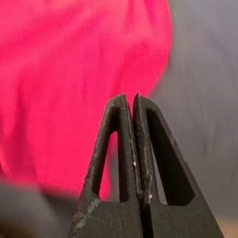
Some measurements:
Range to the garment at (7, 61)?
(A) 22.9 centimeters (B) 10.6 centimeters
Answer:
A
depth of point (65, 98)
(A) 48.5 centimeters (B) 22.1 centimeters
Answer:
B
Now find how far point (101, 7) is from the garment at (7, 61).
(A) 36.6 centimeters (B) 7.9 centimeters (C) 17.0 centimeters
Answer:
B
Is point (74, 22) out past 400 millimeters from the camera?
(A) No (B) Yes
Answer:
A
